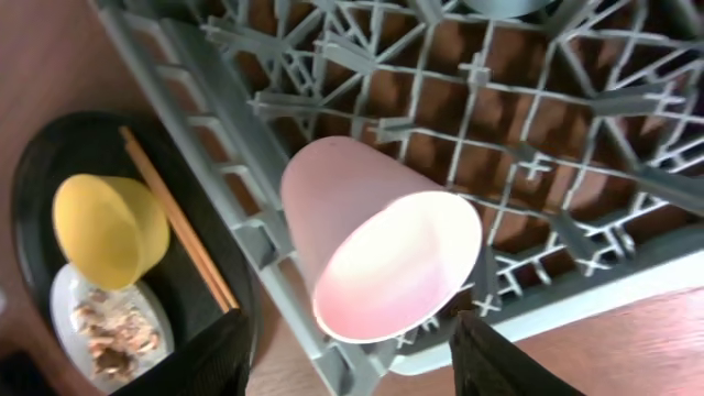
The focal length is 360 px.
From the end effector fingertips to the black tray at [77, 146] it is 17 in.
